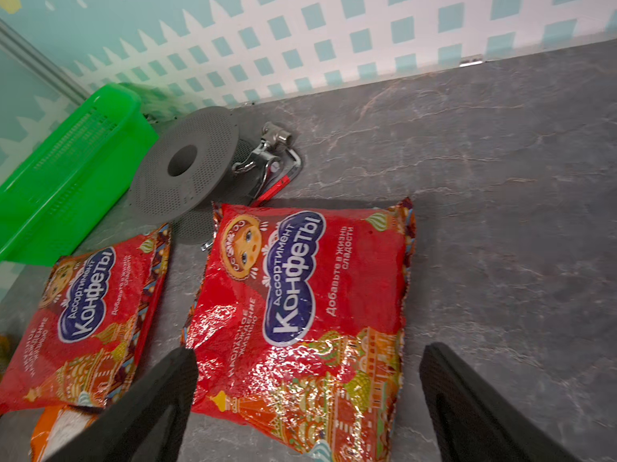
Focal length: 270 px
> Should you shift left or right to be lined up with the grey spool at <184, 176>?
left
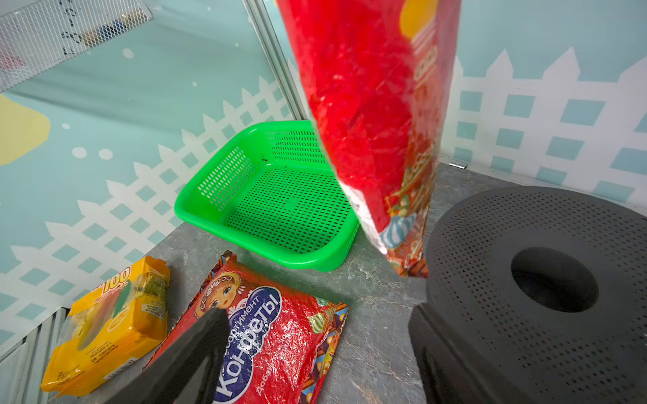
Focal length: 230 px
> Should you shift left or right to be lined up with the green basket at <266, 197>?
left
